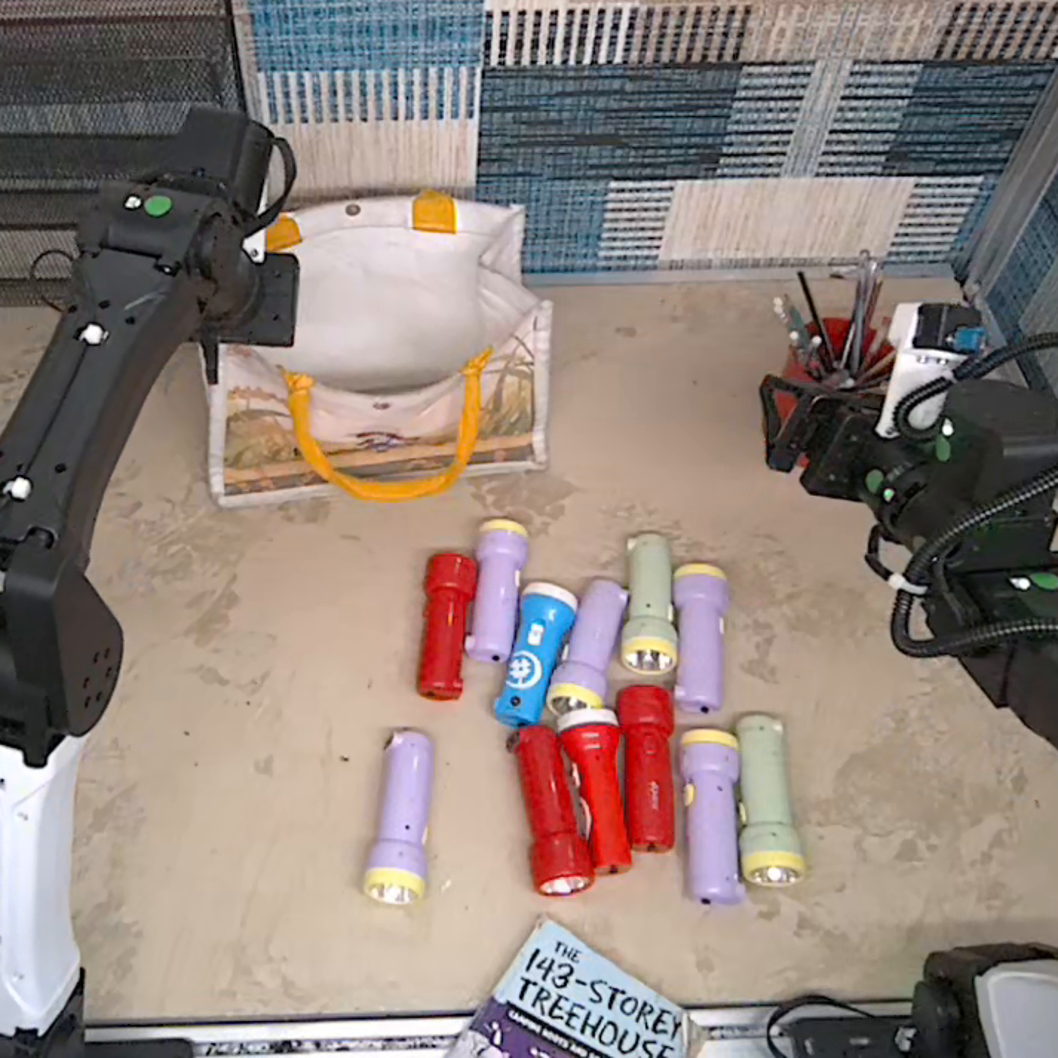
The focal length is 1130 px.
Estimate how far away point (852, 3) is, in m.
1.027
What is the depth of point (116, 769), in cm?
89.8
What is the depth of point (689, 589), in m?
0.961
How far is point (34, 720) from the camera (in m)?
0.568
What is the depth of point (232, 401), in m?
0.953
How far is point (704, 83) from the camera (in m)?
1.093
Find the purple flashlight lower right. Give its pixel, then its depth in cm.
(713, 775), 86.2 cm
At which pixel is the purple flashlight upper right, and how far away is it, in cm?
(701, 589), 95.3 cm
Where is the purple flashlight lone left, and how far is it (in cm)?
(407, 748), 87.8 cm
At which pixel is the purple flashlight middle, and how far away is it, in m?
(580, 680), 0.902 m
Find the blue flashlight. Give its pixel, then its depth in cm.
(542, 637), 92.6 cm
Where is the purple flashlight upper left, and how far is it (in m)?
(500, 543), 0.989 m
